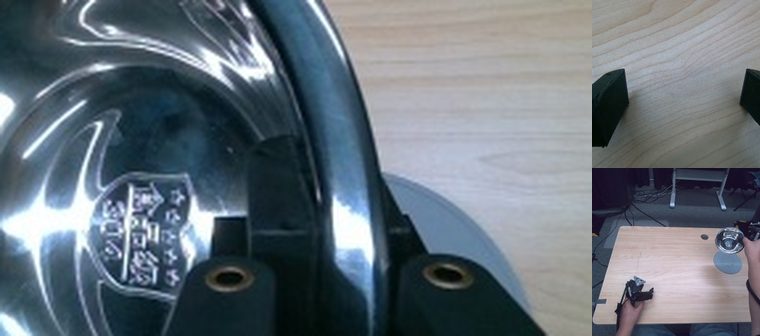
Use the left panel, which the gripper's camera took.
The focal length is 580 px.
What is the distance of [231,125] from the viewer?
5.51 inches

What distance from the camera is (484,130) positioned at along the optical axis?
287mm

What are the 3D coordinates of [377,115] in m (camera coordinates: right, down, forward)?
(0.041, -0.027, 0.297)

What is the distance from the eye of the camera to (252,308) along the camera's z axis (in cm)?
6.6

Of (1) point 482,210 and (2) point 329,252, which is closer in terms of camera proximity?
(2) point 329,252

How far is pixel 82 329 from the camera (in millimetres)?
158

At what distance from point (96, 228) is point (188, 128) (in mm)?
40

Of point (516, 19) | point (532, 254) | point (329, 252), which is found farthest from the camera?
point (516, 19)

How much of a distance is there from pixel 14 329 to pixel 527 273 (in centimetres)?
20.7

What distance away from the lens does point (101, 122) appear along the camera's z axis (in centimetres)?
16.1

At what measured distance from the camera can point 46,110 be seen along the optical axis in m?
0.16

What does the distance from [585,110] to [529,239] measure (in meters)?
0.07

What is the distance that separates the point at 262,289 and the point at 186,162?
8.6 cm

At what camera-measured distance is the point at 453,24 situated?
31.1 centimetres

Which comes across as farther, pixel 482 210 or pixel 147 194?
pixel 482 210

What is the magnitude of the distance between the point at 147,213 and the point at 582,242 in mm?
201

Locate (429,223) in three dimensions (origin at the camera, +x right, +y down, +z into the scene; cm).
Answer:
(6.0, 2.5, 26.7)

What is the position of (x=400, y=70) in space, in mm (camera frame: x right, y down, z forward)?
(54, -52, 305)

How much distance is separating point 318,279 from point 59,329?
0.11 meters

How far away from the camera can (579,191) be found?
27.2 cm

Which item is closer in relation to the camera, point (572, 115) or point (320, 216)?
point (320, 216)

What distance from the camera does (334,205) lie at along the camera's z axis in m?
0.08

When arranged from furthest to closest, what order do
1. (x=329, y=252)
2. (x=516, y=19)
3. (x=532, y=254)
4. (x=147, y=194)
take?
1. (x=516, y=19)
2. (x=532, y=254)
3. (x=147, y=194)
4. (x=329, y=252)
